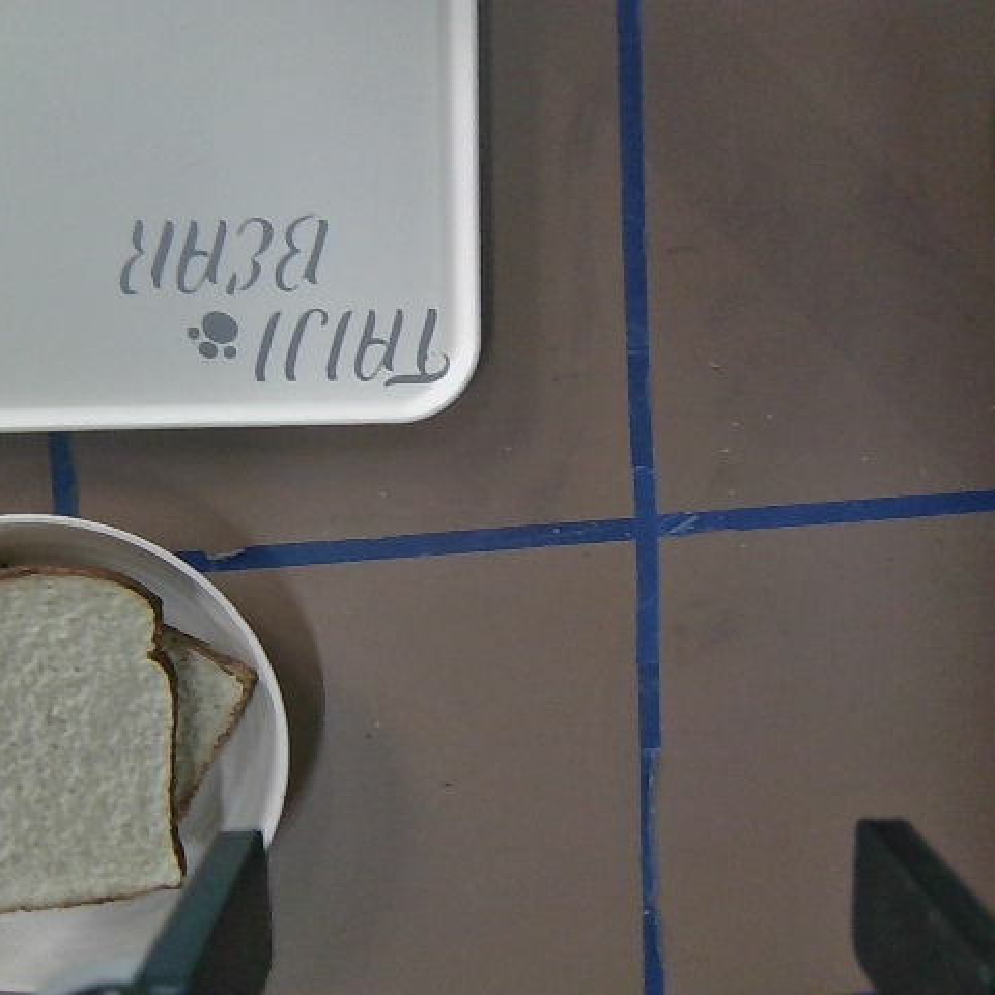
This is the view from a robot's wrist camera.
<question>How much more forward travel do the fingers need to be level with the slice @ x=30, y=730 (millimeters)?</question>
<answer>~201mm</answer>
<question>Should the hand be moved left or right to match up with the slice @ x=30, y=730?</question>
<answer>Left</answer>
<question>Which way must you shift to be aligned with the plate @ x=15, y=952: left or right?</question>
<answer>Left</answer>
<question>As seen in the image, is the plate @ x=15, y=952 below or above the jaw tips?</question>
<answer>Below</answer>
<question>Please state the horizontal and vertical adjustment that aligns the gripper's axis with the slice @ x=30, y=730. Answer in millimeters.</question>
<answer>Left: 185mm / down: 54mm</answer>
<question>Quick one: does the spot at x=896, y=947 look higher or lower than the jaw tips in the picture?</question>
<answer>Lower</answer>
